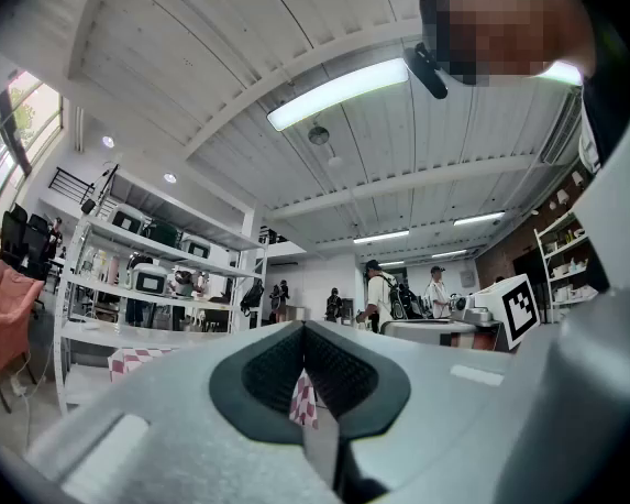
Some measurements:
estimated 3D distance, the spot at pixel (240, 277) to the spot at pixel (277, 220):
1611 millimetres
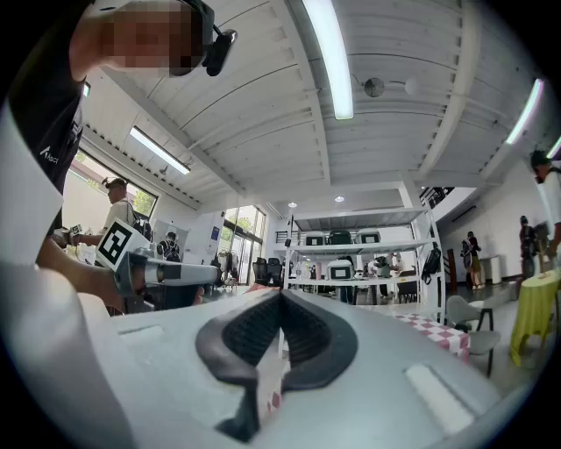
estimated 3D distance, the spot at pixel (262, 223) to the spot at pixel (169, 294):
6392 millimetres
